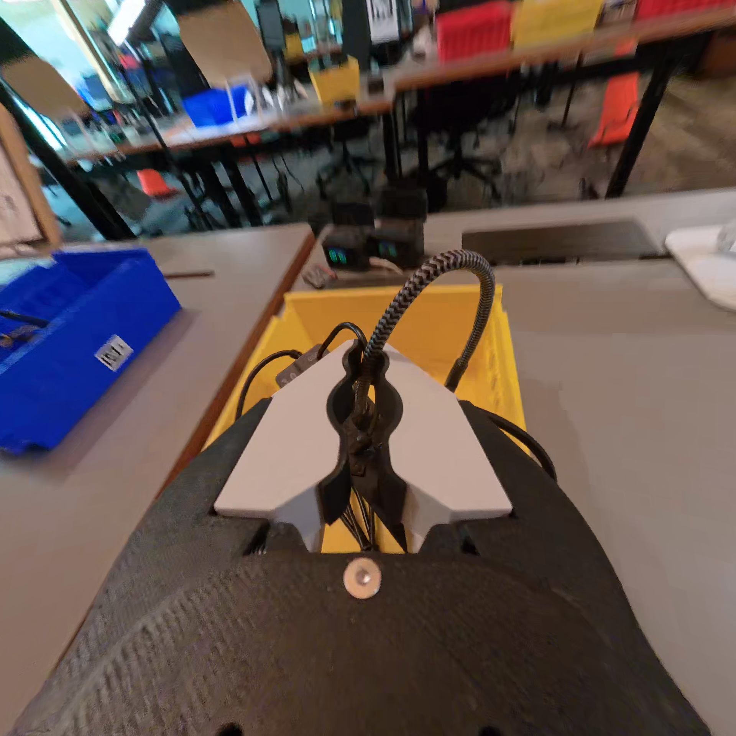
Along the camera's viewing axis, the surface at (485, 353) is 0.302 meters out.
The surface at (242, 464) lies at roughly 0.074 meters from the camera.
The straight-line distance between the surface at (722, 427) and the surface at (626, 684) is 0.353 meters.
Of the two, the surface at (691, 333) and the surface at (150, 132), the one nearest the camera is the surface at (691, 333).
From the viewpoint of this photo, the surface at (626, 684) is 0.040 meters away.
distance from the surface at (150, 132) to the surface at (691, 333) is roughly 2.425 meters
The actual distance between the surface at (242, 464) and the surface at (485, 353) is close to 0.273 meters.
